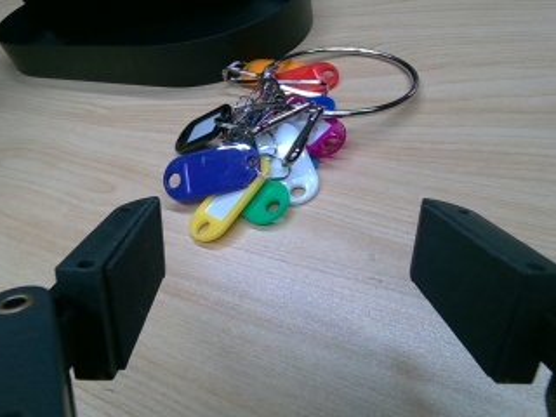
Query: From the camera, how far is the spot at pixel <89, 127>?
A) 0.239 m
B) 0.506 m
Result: A) 0.239 m
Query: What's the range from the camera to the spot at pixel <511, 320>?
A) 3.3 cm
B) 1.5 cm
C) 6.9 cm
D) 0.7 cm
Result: C) 6.9 cm
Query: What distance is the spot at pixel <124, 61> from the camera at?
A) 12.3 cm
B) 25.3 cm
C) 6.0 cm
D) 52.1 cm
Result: B) 25.3 cm
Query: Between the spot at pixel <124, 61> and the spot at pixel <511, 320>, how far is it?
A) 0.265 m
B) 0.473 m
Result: A) 0.265 m
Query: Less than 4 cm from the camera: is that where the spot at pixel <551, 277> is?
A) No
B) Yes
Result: A) No
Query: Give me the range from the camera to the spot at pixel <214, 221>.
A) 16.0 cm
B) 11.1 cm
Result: A) 16.0 cm
